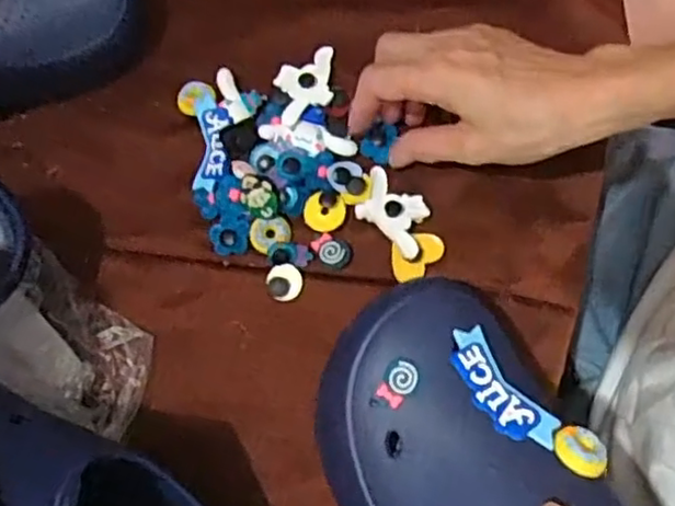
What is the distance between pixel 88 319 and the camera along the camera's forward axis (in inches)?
16.78

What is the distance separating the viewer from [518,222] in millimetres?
428

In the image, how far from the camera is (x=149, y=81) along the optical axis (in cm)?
46.9

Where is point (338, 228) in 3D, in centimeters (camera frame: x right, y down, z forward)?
(0.0, -1.5, 42.7)

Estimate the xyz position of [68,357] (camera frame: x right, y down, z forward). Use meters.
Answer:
(-0.161, 0.063, 0.431)

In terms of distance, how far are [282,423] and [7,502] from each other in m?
0.148

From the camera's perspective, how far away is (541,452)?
0.313m

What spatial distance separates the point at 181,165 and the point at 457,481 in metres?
0.255

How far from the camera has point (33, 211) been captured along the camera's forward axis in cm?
47.5

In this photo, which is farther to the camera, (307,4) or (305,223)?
(307,4)

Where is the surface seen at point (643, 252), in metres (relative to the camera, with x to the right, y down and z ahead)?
(0.224, 0.000, 0.528)

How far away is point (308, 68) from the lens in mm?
452

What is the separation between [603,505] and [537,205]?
0.617 ft

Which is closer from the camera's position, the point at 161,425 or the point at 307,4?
the point at 161,425

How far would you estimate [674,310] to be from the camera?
45.2 centimetres

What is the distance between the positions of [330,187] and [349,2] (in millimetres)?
131

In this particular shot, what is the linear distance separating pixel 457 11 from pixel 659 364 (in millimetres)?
251

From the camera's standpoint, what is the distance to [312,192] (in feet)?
1.418

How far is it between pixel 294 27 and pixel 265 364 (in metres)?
0.220

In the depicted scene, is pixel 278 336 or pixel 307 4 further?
pixel 307 4

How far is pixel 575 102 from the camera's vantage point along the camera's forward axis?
1.145 feet
